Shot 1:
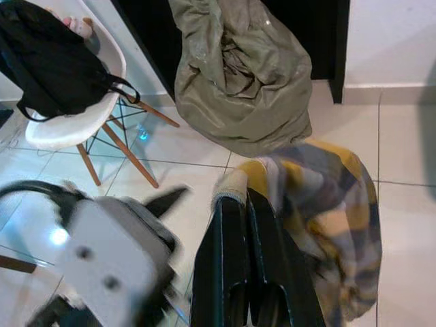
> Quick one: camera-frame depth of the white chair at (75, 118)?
Depth: 961 mm.
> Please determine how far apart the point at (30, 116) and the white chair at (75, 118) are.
It comes to 215 mm.
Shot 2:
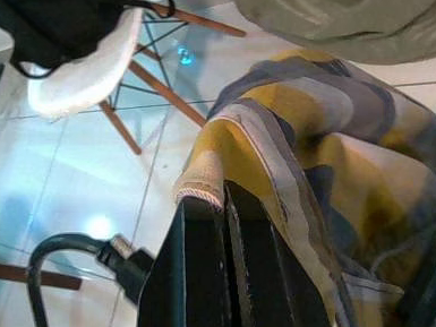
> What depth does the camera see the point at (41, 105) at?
Roughly 1045 mm from the viewpoint.
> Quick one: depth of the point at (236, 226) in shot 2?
I'd estimate 87 mm.
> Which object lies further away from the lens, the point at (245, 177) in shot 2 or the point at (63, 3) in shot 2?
I think the point at (63, 3) in shot 2.
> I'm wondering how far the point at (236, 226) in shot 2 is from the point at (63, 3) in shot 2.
Around 942 mm, point to point.
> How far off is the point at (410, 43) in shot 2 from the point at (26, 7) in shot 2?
Around 784 mm, point to point.
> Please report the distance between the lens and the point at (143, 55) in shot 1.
I'd say 1208 mm.
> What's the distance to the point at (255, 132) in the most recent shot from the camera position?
About 139 mm from the camera.
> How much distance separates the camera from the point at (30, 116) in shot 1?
I'd say 1030 mm.
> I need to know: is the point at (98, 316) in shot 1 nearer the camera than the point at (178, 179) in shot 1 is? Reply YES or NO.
YES.
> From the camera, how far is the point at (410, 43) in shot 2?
Depth: 923 mm.
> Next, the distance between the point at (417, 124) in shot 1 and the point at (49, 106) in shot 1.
Just about 1284 mm.
